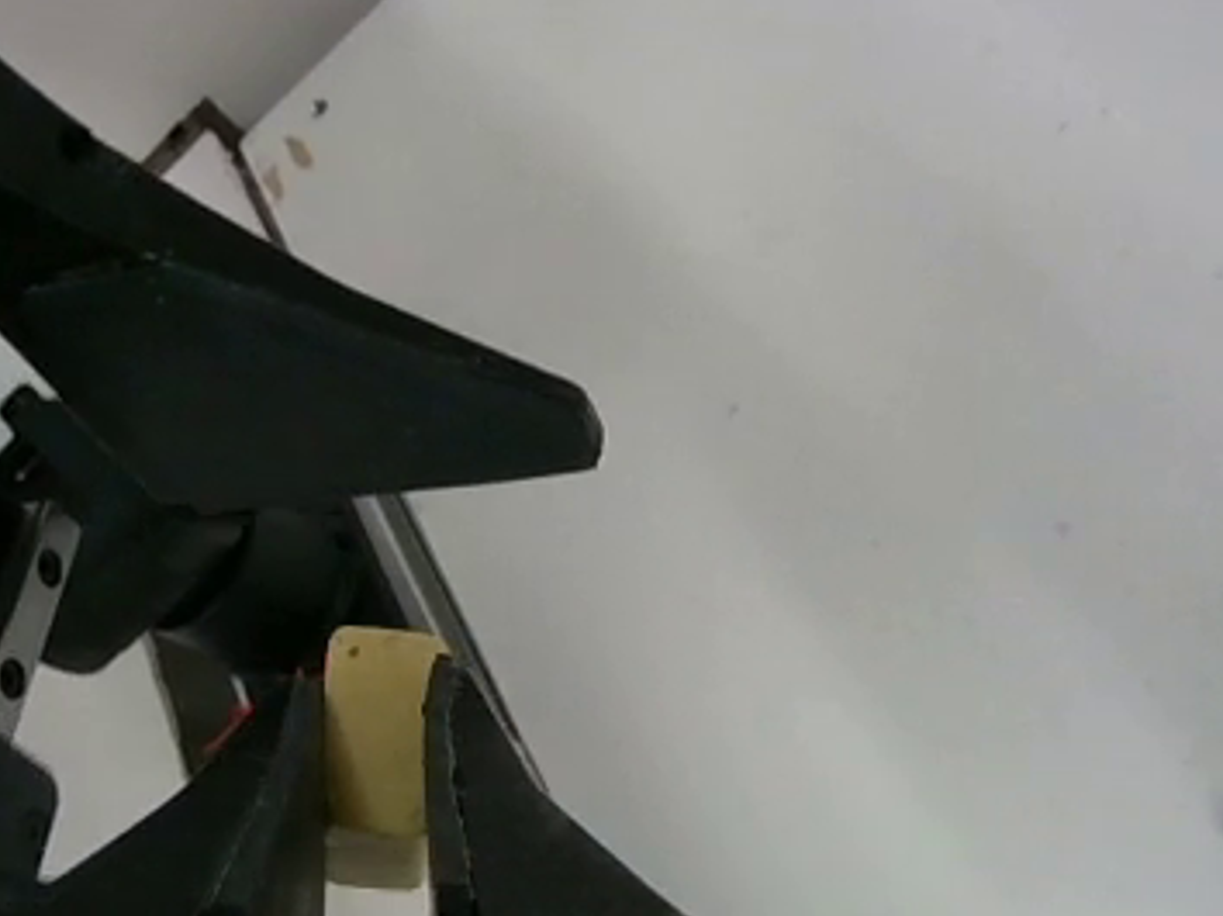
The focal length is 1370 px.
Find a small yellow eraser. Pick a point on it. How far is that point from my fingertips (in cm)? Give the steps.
Where the fingertips would meet: pixel (380, 701), depth ≈ 14.9 cm
Small yellow eraser: pixel (378, 668), depth ≈ 15.0 cm
Forward = object depth − fingertip depth = 15.0 − 14.9 = 0.1 cm
Right of the fingertips ≈ 0.0 cm
Down from the fingertips ≈ -0.3 cm
Distance = √(forward² + right² + down²) = √(0.1² + 0.0² + (-0.3)²) = 0.3 cm
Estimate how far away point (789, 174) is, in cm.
46.4
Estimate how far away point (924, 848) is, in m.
0.35
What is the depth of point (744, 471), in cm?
42.9
